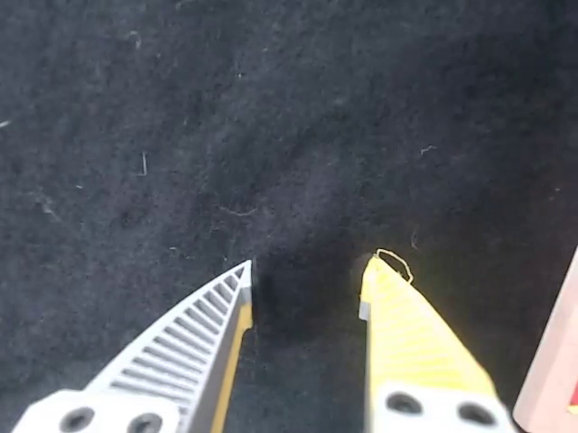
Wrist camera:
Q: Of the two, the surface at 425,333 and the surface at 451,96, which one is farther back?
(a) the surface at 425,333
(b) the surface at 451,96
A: b
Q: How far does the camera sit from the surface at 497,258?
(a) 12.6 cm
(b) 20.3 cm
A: a
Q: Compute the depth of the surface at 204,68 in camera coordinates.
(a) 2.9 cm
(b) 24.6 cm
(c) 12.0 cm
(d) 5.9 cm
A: c
